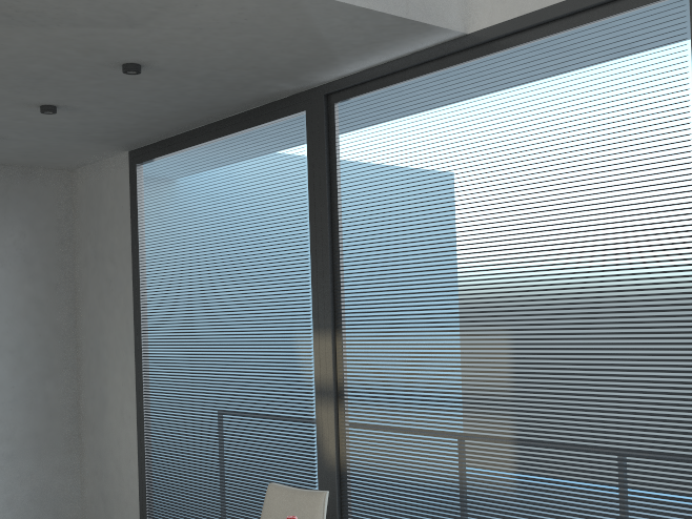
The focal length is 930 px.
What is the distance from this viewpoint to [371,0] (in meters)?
3.49

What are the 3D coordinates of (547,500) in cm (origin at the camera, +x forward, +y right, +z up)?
(345, 76, -91)

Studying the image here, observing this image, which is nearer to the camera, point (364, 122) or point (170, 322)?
point (364, 122)

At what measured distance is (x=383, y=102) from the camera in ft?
13.9

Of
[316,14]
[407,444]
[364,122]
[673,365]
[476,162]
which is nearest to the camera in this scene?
[673,365]

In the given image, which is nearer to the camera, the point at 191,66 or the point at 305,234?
the point at 191,66

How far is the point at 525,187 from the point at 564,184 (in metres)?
0.18

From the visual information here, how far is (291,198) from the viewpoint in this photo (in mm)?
4740

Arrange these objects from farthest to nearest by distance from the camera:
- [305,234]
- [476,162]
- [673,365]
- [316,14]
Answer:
[305,234]
[476,162]
[316,14]
[673,365]

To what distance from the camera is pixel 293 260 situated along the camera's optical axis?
4720mm

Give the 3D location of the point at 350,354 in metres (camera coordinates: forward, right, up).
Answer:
(4.39, 0.02, -0.45)

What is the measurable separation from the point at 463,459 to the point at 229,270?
1.95 meters

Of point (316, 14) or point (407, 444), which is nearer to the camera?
point (316, 14)

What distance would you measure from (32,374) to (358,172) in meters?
3.35

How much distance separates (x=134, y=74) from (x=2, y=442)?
10.9 ft

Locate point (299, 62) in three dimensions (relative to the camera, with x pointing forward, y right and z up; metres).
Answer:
(4.16, -0.20, 0.87)

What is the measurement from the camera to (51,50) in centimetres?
389

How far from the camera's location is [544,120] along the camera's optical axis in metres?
3.54

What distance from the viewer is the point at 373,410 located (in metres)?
4.21

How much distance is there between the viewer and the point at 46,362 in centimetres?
659

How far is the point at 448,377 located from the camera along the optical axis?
390 centimetres

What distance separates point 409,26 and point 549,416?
1.60m

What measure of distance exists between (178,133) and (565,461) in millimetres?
3221
